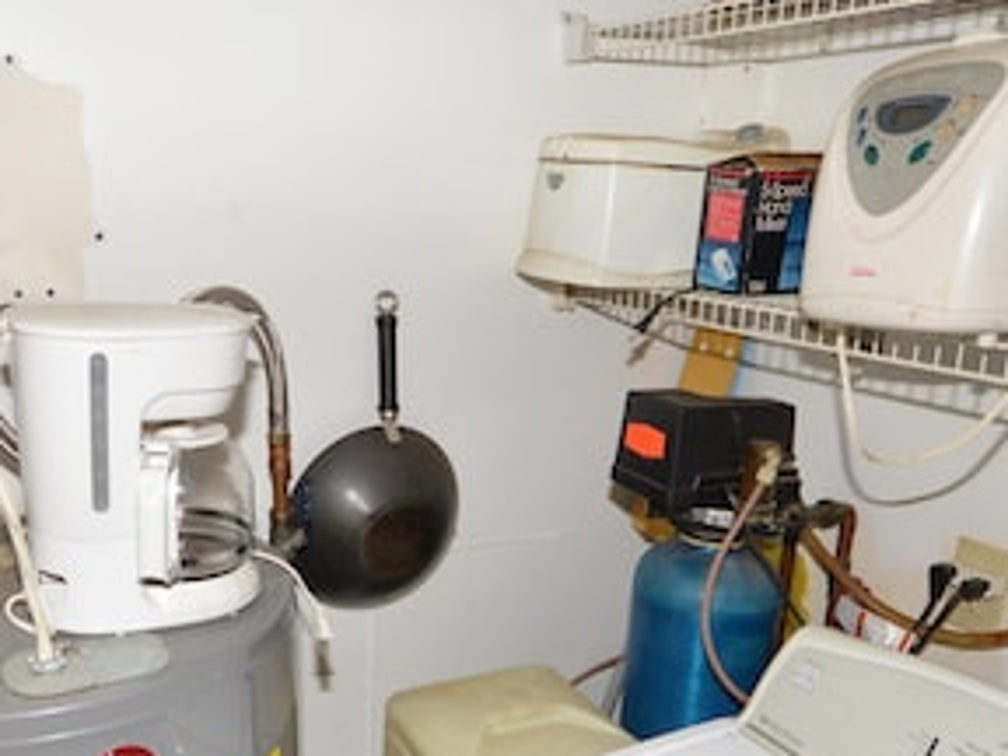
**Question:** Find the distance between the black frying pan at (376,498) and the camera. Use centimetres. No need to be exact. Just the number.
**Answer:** 132

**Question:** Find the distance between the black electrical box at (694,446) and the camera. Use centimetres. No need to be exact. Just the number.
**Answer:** 130

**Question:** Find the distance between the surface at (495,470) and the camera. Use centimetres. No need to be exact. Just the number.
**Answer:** 148

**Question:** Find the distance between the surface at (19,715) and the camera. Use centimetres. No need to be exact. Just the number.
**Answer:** 88

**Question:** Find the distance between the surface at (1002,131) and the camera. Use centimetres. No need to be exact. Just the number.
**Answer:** 91

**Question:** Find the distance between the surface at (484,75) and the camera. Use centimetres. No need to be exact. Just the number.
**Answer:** 133

